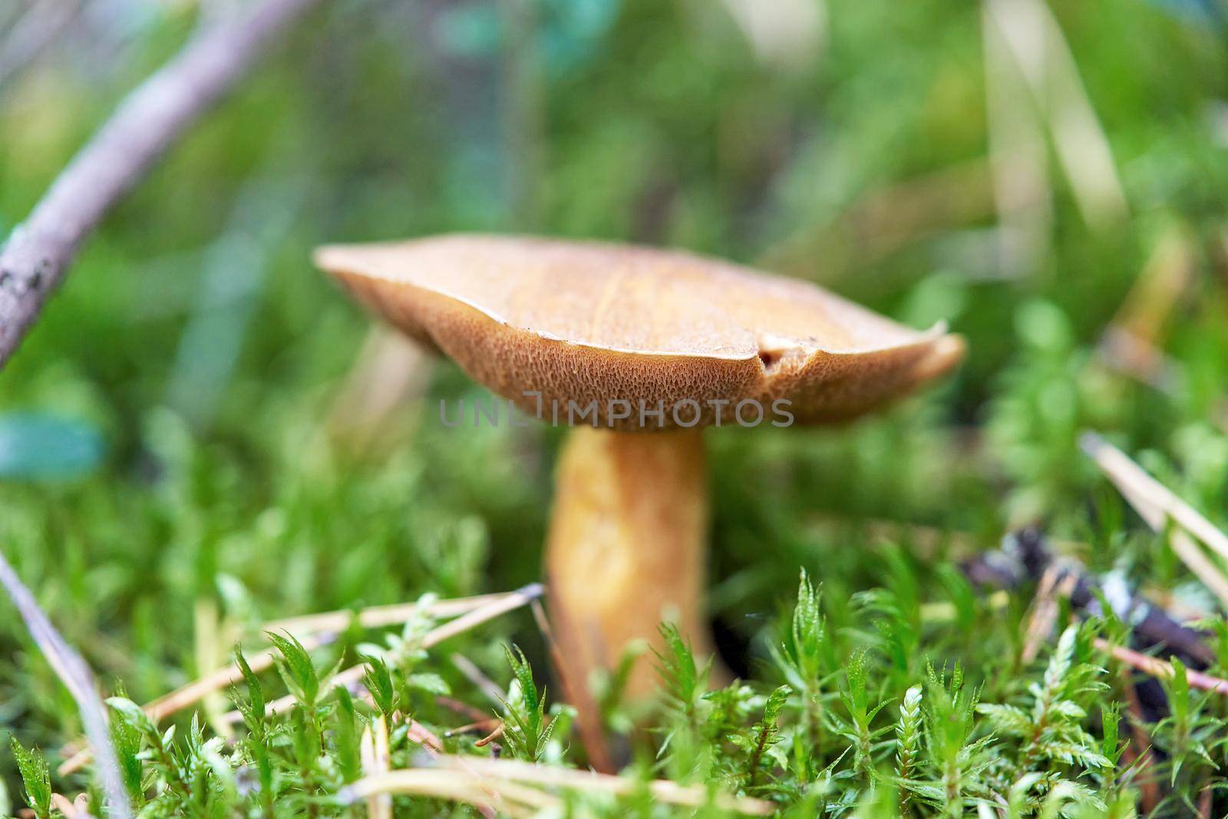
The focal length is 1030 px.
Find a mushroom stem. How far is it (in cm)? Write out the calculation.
Location: (626, 549)
Edges: (626, 696), (638, 434)
Span in the image = √((638 − 626)² + (696 − 434)²) = 262 px
Physical span ≈ 2.9 cm
Distance from the camera = focal length × physical span / span in the image = 1030 × 2.9 / 262 = 11.4 cm
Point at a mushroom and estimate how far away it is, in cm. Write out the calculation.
Location: (635, 397)
Edges: (316, 259), (866, 411)
Span in the image = √((866 − 316)² + (411 − 259)²) = 571 px
Physical span ≈ 5.4 cm
Distance from the camera = focal length × physical span / span in the image = 1030 × 5.4 / 571 = 9.7 cm
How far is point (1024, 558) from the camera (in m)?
0.105
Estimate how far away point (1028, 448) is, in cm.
13.2
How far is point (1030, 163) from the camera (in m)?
0.157
